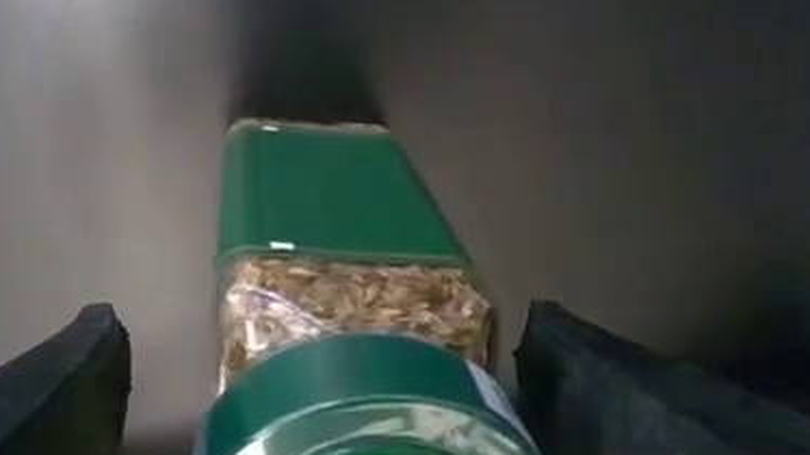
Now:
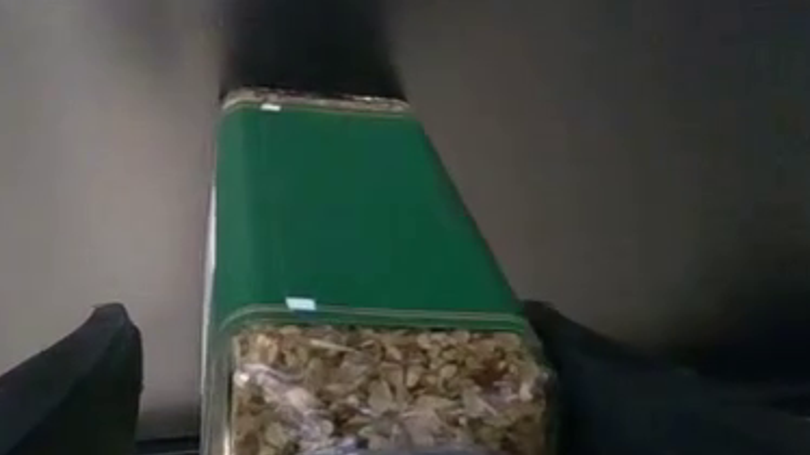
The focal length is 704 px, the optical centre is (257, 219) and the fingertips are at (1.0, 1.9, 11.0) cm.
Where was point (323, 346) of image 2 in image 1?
[298, 272]
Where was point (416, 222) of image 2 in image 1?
[385, 201]
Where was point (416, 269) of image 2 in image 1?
[381, 228]
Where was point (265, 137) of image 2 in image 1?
[263, 147]
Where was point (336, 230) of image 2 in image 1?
[316, 204]
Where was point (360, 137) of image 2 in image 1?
[344, 148]
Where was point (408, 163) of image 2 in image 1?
[382, 165]
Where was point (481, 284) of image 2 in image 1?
[433, 237]
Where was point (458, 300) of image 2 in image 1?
[412, 246]
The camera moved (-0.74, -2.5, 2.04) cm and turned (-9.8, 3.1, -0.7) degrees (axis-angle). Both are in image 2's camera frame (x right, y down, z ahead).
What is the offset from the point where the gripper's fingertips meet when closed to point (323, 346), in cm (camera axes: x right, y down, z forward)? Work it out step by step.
Match in image 1: (298, 272)
Lens distortion: small
With the camera's turn undone = (298, 272) rotated by (9.8, -3.1, 0.7) degrees = (260, 152)
Parallax in y = 152 - 346 = -194 px
Pixels from centre = 152 - 219 = -67 px
Depth = (focal length * move down - pixels from centre * move ahead) / parallax = (704 * (-2.5) - (-67) * 2.04) / (-194) = (-1760 - (-136.68)) / (-194) = -1623.32 / (-194) = 8.4 cm
Right of the camera = (x - centre x) * depth / focal length = (323 - 257) * 8.4 / 704 = 0.8 cm
Down from the camera = (y - centre y) * depth / focal length = (346 - 219) * 8.4 / 704 = 1.5 cm
Offset = (right, down, depth) - fingertips = (0.8, 1.5, 8.4) - (1.0, 1.9, 11.0) = (-0.2, -0.4, -2.6) cm
Between the fingers? maybe
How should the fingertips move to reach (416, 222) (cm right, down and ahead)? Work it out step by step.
Match in image 1: (385, 201)
Lens distortion: small
With the camera's turn undone = (385, 201) rotated by (9.8, -3.1, 0.7) degrees = (349, 81)
Parallax in y = 81 - 222 = -141 px
Pixels from centre = 81 - 219 = -138 px
Depth = (focal length * move down - pixels from centre * move ahead) / parallax = (704 * (-2.5) - (-138) * 2.04) / (-141) = (-1760 - (-281.52)) / (-141) = -1478.48 / (-141) = 10.5 cm
Right of the camera = (x - centre x) * depth / focal length = (416 - 257) * 10.5 / 704 = 2.4 cm
Down from the camera = (y - centre y) * depth / focal length = (222 - 219) * 10.5 / 704 = 0.0 cm
Offset = (right, down, depth) - fingertips = (2.4, 0.0, 10.5) - (1.0, 1.9, 11.0) = (1.4, -1.9, -0.5) cm
Between the fingers? no
